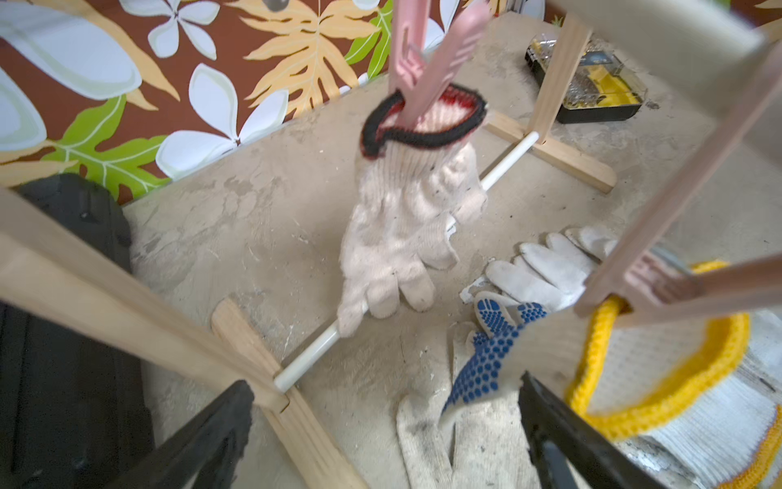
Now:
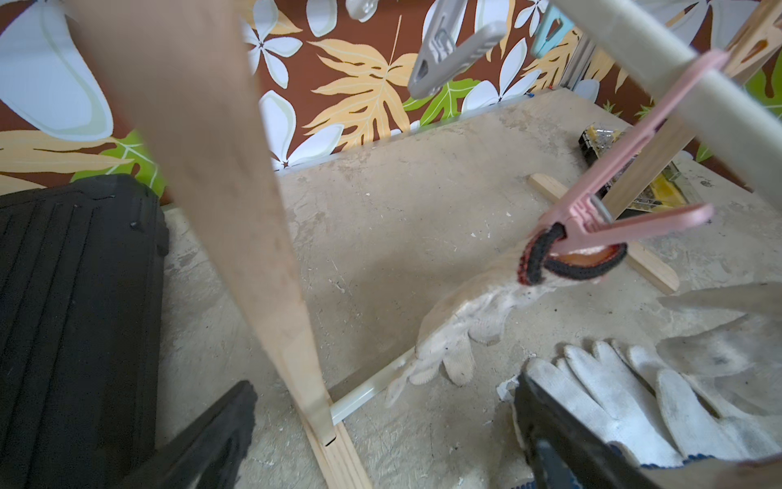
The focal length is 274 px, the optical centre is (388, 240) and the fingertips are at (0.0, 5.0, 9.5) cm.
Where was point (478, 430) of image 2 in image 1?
[445, 332]
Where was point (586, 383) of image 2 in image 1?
[541, 270]
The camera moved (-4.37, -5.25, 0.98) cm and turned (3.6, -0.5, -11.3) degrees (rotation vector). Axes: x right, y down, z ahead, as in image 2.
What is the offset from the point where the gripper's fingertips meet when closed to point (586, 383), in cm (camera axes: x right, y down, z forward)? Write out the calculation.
In image 1: (541, 270)
Lens distortion: small, but non-square pixels can throw off triangulation
Depth ~ 26.3 cm
Right of the camera ~ 19.1 cm
Down from the camera ~ 12.9 cm
From the fingertips = (right, down, depth) - fingertips = (19.1, 12.9, 26.3) - (0.0, 5.0, 9.5) = (19.1, 7.9, 16.8) cm
Between the fingers? no
